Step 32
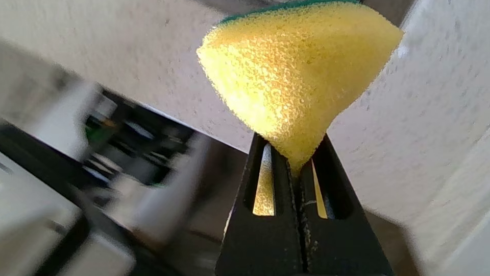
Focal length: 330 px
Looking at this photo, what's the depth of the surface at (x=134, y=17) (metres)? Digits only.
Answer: 0.275
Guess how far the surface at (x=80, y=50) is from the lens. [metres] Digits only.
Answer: 0.295
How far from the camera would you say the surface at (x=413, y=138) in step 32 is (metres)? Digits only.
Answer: 0.273
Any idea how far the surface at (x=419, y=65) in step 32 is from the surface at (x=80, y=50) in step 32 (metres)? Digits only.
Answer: 0.288
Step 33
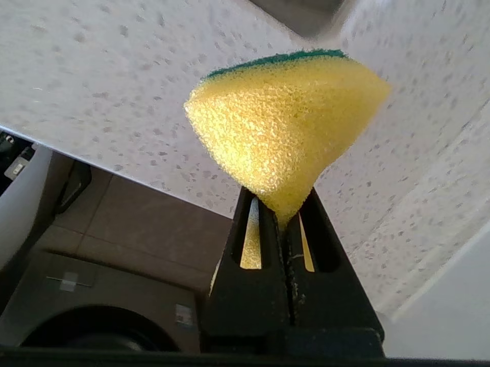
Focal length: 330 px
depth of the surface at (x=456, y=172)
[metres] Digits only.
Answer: 0.188
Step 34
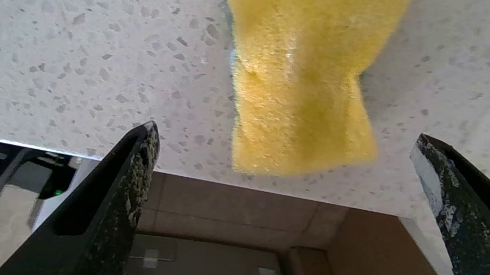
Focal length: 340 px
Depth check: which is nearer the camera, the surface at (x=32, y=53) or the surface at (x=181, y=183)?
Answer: surface at (x=32, y=53)
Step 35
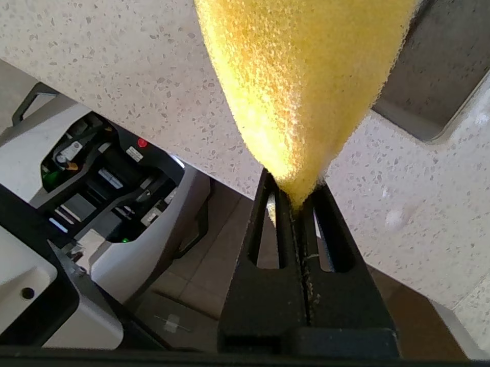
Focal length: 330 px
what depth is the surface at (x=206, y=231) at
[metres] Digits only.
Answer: 1.019
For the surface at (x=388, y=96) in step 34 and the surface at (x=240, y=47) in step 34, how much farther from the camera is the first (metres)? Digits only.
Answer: 0.022
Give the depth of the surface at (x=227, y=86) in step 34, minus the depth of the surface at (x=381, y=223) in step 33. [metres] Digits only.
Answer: -0.083
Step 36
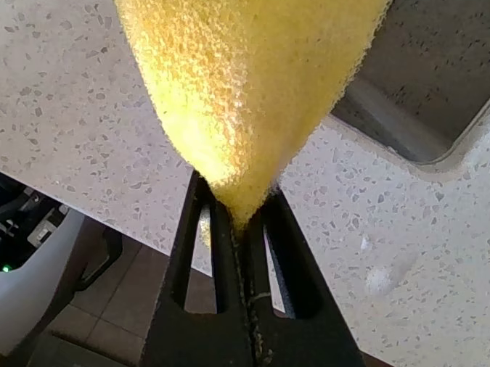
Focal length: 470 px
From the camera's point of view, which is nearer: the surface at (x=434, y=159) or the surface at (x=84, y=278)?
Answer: surface at (x=434, y=159)
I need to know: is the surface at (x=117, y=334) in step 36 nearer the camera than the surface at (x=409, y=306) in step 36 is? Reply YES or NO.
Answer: NO
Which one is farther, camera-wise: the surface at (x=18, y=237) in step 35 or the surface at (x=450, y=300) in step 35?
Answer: surface at (x=18, y=237) in step 35
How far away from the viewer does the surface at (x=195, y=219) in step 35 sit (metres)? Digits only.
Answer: 0.992
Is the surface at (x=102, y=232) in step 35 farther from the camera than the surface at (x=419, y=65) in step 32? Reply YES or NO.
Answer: YES
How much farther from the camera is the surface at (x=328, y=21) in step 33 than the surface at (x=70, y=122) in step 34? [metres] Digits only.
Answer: 0.027
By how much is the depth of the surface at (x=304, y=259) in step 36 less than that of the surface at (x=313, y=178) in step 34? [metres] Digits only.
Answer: 0.067
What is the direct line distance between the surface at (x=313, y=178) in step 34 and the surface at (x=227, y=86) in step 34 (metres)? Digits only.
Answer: 0.062
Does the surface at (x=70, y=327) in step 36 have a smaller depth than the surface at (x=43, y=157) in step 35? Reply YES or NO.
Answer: NO
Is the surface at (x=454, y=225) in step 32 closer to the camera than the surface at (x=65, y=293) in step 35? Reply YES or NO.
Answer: YES
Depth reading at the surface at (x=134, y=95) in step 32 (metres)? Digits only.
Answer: 0.303
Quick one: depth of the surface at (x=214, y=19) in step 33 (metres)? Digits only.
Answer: 0.141
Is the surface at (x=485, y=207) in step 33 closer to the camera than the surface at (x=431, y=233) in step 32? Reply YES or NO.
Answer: YES
